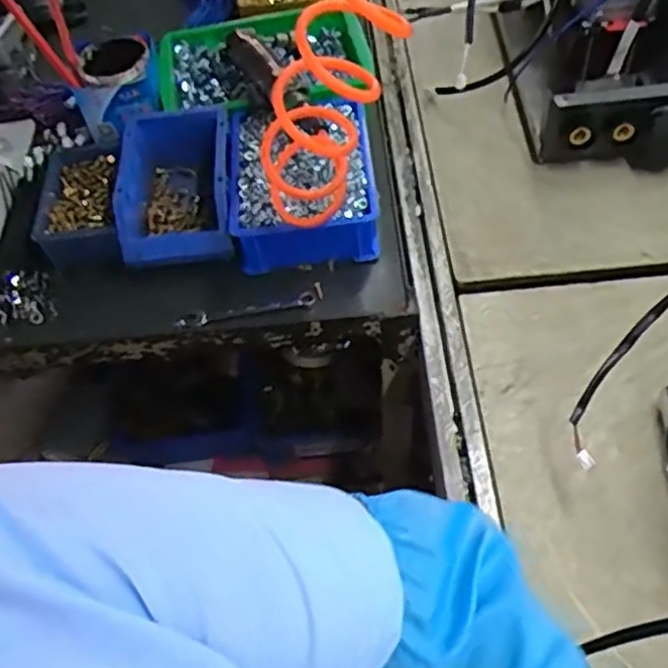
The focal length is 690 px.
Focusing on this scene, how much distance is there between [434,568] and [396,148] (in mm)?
607

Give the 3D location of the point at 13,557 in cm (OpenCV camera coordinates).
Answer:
(-9.1, 6.4, 19.7)

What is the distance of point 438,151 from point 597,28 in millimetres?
219

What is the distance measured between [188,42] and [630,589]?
2.628 feet

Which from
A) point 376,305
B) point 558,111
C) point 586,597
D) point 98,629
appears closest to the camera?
point 98,629

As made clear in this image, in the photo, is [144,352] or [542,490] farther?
[144,352]

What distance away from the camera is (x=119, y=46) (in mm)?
825

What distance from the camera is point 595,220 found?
74.9cm

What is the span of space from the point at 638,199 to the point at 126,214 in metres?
0.549

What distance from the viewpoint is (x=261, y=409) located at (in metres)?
1.129

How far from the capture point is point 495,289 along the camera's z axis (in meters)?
0.707

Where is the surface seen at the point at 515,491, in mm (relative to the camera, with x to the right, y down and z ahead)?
(151, 131, 576)

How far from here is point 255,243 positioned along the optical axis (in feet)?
2.262

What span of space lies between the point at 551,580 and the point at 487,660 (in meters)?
0.230

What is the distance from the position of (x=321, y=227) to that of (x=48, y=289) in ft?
0.971

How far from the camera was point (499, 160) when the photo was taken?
2.717 ft

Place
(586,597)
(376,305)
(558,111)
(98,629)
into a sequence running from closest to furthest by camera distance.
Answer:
1. (98,629)
2. (586,597)
3. (376,305)
4. (558,111)

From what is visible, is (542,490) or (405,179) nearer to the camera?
(542,490)

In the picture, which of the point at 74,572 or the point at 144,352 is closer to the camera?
the point at 74,572

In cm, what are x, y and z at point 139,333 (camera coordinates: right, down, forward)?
(-19.0, 0.0, 67.8)

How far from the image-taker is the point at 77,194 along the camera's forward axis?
2.579 ft

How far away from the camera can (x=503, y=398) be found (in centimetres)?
62.9

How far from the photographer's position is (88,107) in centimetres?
83.5
